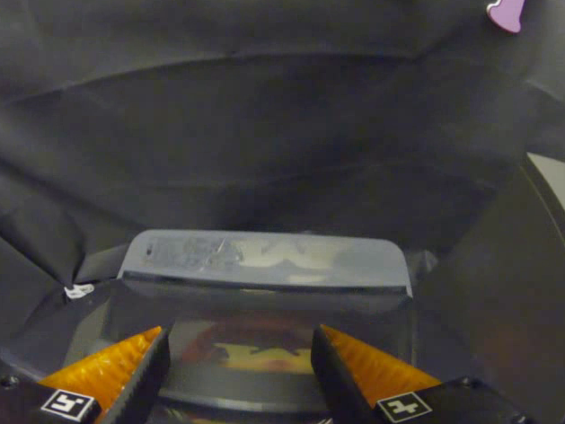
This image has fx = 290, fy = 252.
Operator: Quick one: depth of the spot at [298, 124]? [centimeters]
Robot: 37.3 centimeters from the camera.
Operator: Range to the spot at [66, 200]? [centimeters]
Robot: Somewhere near 41.0 centimeters.
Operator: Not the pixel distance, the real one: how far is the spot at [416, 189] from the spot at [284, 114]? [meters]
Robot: Around 0.291 meters, point to point.
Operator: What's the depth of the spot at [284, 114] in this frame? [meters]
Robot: About 0.360 meters from the camera.
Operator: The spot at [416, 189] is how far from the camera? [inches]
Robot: It's roughly 19.3 inches from the lens.
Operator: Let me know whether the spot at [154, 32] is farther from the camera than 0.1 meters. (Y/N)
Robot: Y.
